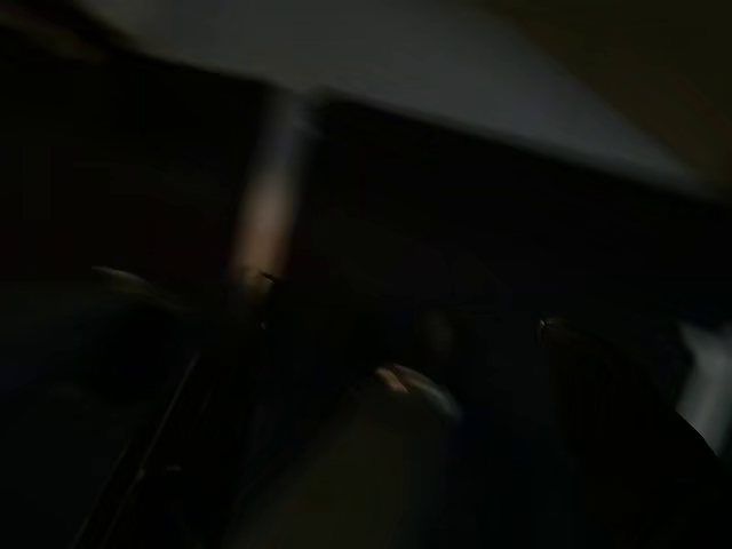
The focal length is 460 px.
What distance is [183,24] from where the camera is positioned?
82.3 cm

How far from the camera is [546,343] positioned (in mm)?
100

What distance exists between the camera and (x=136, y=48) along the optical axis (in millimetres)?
831

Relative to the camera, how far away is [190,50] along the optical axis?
2.678 ft

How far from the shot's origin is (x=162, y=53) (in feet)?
2.699

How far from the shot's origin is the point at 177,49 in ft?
2.690

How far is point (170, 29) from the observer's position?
0.825m
